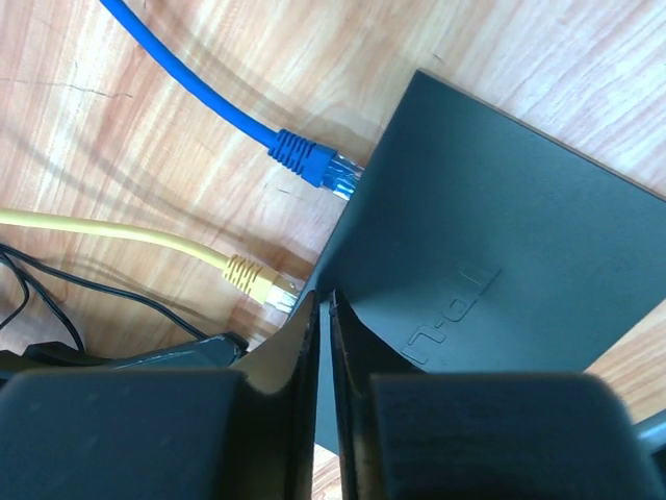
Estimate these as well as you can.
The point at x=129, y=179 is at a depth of 181 millimeters.
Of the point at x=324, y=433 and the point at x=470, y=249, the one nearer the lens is the point at x=470, y=249.
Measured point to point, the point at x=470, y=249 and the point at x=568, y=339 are 46 millimeters apart.
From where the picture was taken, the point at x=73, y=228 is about 171 millimeters away.
